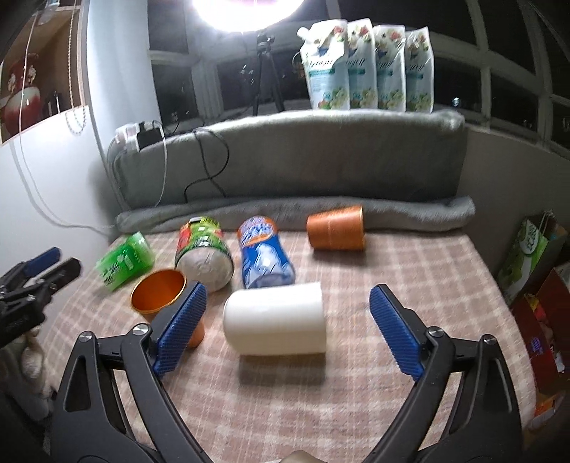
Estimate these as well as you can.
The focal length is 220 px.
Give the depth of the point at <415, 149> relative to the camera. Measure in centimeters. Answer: Somewhere near 32.6cm.
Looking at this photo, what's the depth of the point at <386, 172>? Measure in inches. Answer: 14.3in.
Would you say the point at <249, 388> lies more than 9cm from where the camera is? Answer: Yes
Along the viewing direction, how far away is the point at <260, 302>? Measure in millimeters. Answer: The point at <260, 302> sits about 194mm away.
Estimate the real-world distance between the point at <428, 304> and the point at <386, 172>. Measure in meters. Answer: ~0.241m
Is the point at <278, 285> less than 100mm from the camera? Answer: No
